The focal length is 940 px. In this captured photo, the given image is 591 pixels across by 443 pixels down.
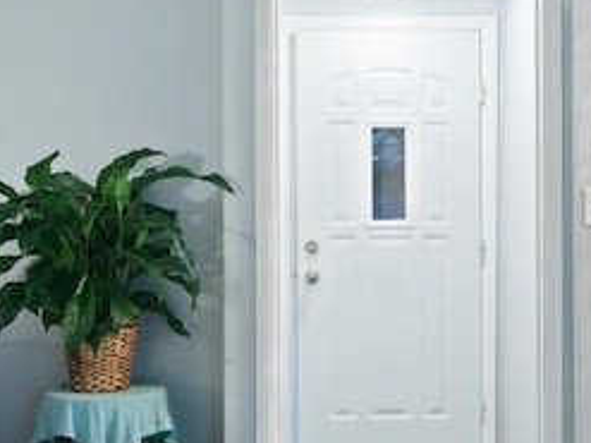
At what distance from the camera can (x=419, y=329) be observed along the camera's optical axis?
4.34m

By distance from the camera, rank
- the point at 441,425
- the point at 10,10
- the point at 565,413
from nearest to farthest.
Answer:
the point at 565,413
the point at 10,10
the point at 441,425

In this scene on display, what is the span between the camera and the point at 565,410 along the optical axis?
2968mm

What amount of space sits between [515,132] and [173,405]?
175cm

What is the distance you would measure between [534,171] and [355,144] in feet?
4.23

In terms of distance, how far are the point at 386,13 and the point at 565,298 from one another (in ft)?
6.24

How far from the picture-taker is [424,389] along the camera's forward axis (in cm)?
432

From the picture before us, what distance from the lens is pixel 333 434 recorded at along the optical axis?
14.1 feet

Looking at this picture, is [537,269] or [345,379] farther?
[345,379]

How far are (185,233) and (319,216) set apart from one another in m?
1.09

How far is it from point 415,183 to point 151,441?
1.95 metres

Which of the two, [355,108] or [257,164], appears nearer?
[257,164]

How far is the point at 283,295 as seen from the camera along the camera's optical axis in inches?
172

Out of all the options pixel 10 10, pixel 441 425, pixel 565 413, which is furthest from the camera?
pixel 441 425

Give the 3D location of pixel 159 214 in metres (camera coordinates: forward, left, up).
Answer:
(3.13, 0.45, 0.02)

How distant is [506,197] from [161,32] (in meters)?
1.62

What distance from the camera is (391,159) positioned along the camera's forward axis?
14.4 ft

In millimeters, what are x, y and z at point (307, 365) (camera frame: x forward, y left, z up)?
(4331, -58, -670)

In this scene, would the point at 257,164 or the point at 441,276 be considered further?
the point at 441,276

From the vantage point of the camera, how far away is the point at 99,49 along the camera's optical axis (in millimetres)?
3505

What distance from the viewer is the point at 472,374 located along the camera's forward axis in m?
4.32

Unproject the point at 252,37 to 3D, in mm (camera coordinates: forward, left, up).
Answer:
(3102, 136, 587)

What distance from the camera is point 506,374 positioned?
4117 millimetres
